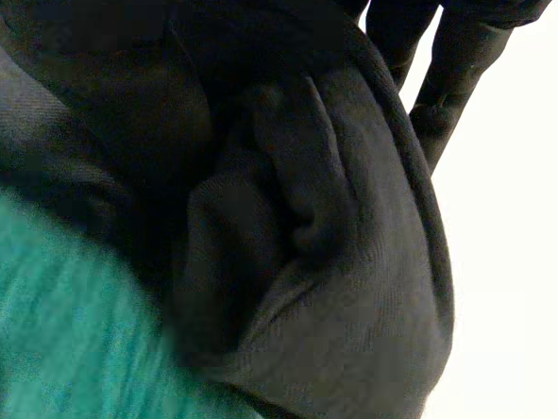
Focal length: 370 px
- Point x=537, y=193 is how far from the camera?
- 48.7cm.
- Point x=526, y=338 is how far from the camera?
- 46.0cm.
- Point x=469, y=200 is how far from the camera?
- 49.1cm.
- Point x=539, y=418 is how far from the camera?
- 44.5cm.
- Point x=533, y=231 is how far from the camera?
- 48.0cm.
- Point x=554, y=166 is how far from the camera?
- 49.2cm.
